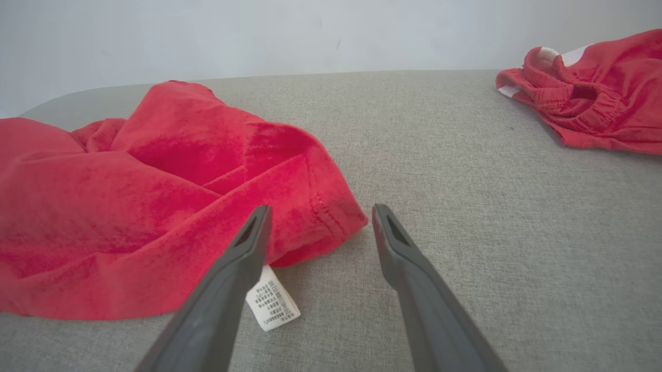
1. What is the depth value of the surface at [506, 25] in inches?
16.3 inches.
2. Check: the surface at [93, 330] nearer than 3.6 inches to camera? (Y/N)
N.
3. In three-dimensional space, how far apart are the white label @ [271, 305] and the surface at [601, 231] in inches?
7.3 inches.
